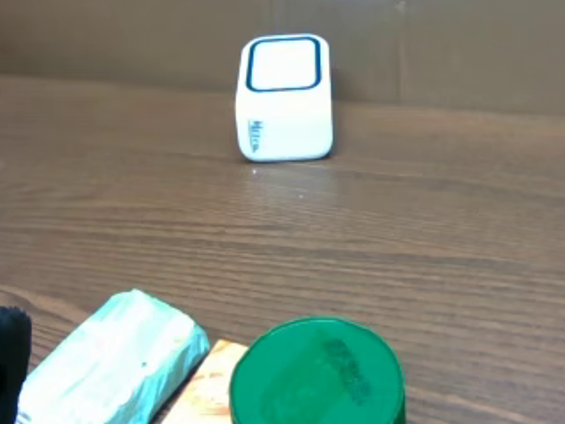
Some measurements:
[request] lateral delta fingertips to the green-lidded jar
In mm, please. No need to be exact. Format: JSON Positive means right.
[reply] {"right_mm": 5}
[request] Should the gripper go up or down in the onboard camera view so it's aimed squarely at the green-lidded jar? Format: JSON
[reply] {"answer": "down"}
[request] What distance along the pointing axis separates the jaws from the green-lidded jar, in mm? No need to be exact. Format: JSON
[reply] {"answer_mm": 85}
